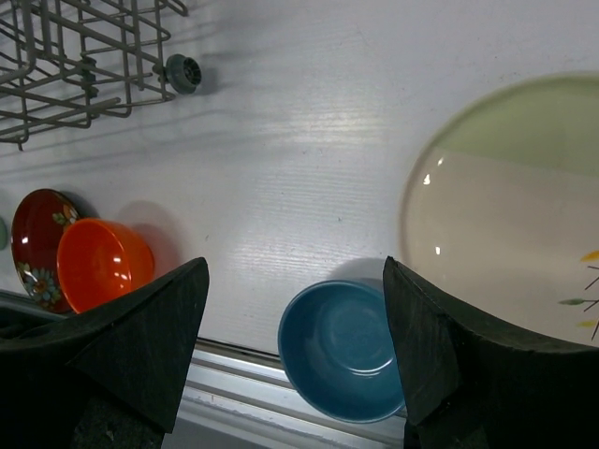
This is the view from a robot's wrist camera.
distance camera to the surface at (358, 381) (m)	0.321
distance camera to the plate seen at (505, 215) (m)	0.268
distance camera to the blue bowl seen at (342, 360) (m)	0.331
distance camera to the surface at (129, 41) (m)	0.388
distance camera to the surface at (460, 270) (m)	0.284
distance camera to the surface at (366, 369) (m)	0.323
